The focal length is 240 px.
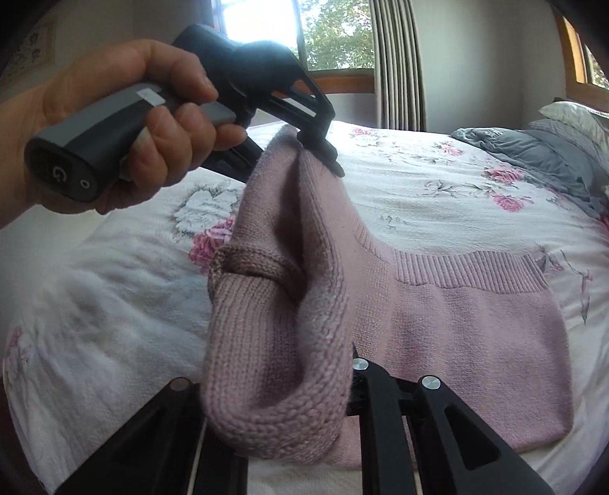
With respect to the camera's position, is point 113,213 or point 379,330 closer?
point 379,330

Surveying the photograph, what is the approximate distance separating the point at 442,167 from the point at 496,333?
20.58 inches

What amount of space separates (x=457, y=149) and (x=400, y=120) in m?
0.817

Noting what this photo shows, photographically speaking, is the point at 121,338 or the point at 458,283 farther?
the point at 458,283

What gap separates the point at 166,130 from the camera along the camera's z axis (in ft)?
0.276

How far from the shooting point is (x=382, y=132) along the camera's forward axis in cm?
95.6

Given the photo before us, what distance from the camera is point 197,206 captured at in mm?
418

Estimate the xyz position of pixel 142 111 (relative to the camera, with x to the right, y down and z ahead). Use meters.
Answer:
(-0.068, -0.059, 0.070)

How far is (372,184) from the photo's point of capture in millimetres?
468

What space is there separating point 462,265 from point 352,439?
0.851 feet

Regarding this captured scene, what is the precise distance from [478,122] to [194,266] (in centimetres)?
202.0

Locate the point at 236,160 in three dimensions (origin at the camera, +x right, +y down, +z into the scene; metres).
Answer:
(-0.066, -0.085, 0.212)

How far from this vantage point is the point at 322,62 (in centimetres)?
149.9

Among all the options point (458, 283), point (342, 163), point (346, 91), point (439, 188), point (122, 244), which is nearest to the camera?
point (458, 283)

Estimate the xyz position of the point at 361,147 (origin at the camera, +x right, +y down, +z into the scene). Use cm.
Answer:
(19.6, -34.7, 74.7)

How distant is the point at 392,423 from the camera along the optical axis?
0.165 ft

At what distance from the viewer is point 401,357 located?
7.61 inches

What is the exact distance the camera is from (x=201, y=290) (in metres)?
0.265

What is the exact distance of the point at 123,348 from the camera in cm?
19.0

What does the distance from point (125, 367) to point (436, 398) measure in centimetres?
27.4

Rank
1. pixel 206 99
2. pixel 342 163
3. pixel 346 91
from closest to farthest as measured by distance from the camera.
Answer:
pixel 206 99 < pixel 342 163 < pixel 346 91

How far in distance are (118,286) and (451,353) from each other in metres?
0.431
